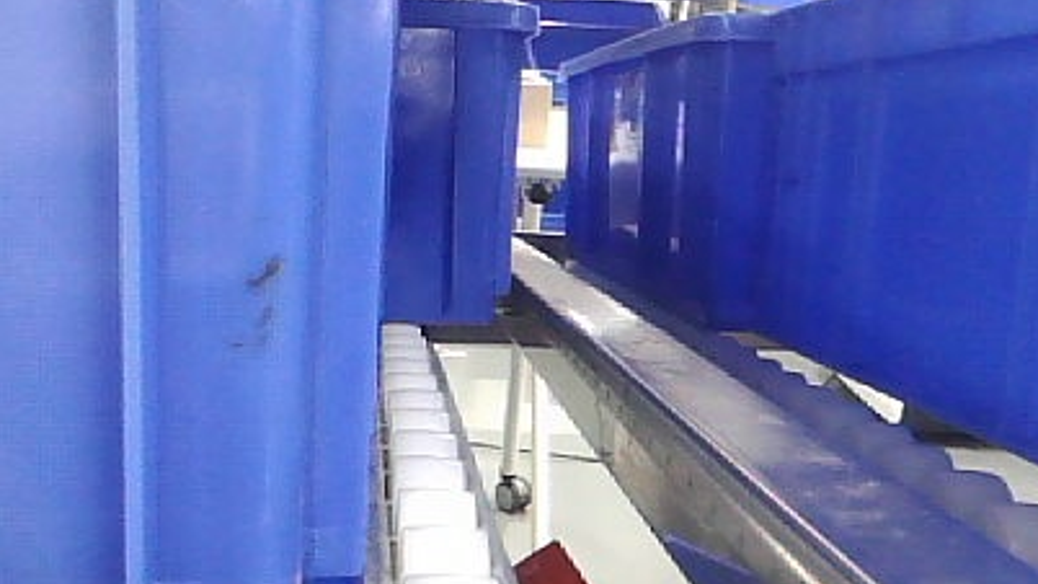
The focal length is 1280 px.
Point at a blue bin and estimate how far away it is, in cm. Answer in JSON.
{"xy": [458, 45], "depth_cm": 65.4}
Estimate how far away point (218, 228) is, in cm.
20.4
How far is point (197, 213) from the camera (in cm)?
20.2
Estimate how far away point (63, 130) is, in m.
0.195
